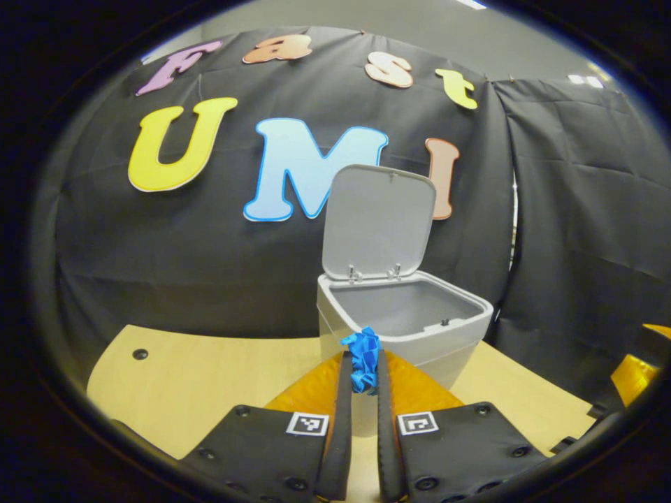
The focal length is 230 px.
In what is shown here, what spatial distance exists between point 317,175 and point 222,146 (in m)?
0.298

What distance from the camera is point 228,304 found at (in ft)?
1.965

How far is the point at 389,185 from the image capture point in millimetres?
366

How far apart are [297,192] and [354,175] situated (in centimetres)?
28.0

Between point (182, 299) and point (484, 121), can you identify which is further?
point (484, 121)

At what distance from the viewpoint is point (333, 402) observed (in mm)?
83

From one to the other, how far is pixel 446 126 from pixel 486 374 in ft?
3.149

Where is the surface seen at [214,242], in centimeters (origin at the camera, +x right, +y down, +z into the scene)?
(-33.7, -2.9, 55.6)

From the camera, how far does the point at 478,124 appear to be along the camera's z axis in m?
0.685

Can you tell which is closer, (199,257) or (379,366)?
(379,366)

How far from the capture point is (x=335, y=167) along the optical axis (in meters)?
0.595

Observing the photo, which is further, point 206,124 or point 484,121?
point 484,121

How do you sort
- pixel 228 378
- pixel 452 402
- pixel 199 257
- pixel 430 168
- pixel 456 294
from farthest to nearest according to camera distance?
pixel 430 168 → pixel 199 257 → pixel 228 378 → pixel 456 294 → pixel 452 402

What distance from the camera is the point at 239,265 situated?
0.586m

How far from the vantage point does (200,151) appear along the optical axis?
48.9cm

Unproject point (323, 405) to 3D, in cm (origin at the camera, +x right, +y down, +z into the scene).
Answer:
(-0.8, 8.0, 8.0)

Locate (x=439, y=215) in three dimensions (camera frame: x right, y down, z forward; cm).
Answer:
(35.8, -14.5, 70.9)

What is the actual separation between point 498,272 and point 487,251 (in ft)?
0.398

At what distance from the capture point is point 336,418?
70mm

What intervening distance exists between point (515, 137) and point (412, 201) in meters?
0.882

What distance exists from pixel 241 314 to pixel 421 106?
3.316ft

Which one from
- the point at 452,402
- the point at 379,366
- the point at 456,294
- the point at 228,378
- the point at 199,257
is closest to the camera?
the point at 452,402

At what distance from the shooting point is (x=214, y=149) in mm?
501
